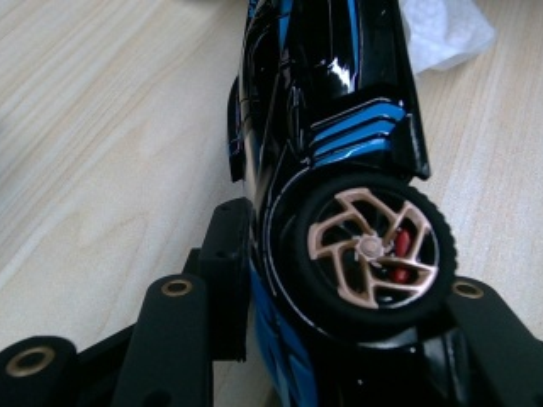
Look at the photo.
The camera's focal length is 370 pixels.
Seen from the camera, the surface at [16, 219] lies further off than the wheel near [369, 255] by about 5.5 centimetres.
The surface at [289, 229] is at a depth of 7.0 centimetres.
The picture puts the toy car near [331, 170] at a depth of 7.4 centimetres.
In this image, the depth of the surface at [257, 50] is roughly 8.6 centimetres.
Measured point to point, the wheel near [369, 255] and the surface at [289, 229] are 1.5 centimetres apart.
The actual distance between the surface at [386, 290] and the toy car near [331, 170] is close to 2.5 centimetres.
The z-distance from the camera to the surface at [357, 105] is 7.5 centimetres.
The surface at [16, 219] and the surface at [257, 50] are 10.0 centimetres apart.
